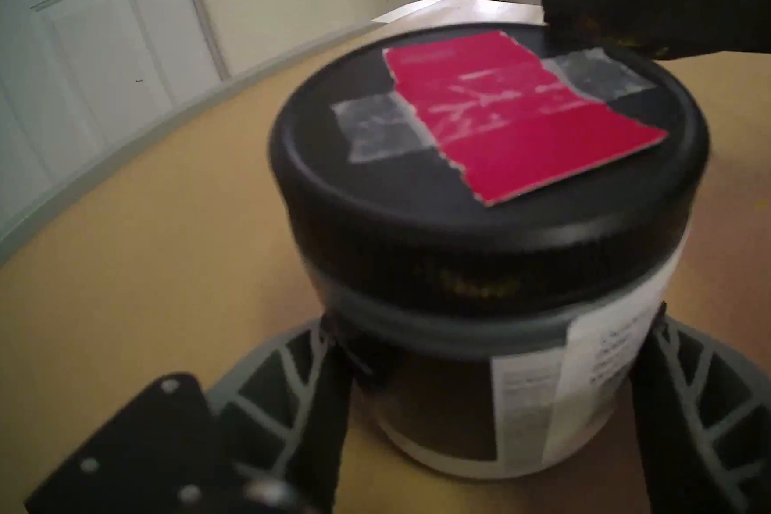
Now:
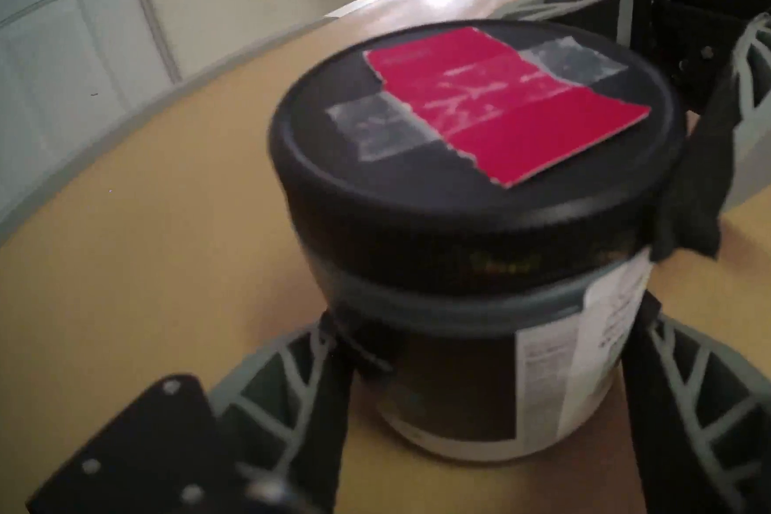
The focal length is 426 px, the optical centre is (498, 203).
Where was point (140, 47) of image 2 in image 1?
[187, 36]
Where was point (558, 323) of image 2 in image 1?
moved
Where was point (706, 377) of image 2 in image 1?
on the gripper
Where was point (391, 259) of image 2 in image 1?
moved
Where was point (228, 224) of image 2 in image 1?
[249, 263]
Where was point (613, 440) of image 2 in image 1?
out of view
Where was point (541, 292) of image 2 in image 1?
moved
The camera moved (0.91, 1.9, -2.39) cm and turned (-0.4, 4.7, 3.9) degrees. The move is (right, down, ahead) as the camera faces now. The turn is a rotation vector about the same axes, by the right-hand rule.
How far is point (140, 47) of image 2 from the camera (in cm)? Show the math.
Same point in image 1: (187, 36)
Lens distortion: too large to triangulate
Depth ≈ 74.6 cm
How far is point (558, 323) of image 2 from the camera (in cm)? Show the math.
Same point in image 1: it moved, so can't triangulate
Depth ≈ 6.8 cm
